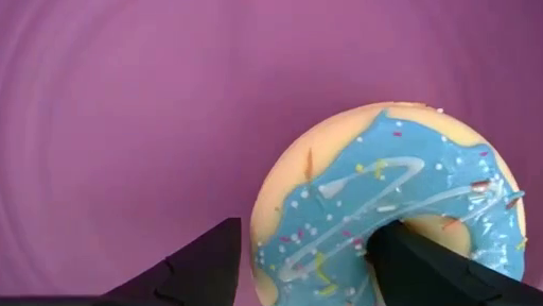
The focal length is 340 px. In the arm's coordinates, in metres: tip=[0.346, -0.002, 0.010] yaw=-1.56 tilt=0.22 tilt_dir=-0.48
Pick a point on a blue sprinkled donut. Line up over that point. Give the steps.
Blue sprinkled donut: pixel (403, 174)
Spot straight below the gripper: (308, 234)
Error right in the image ≈ 0.018 m
Error up in the image ≈ 0.023 m
Image right, in the arm's axes = (cos(yaw), sin(yaw)) = (cos(-1.56), sin(-1.56)) = (0.011, -1.000)
Image up, in the arm's axes = (-sin(yaw), cos(yaw)) = (1.000, 0.011)
Move = error right · image right + error up · image up = 0.018 · (0.011, -1.000) + 0.023 · (1.000, 0.011) = (0.023, -0.018) m
Target = tip + move = (0.346, -0.002) + (0.023, -0.018) = (0.369, -0.020) m
Length of the move = √(0.023² + (-0.018)²) = 0.029 m
Already lined up (within 0.02 m)? 0.029 ≥ 0.02, so no
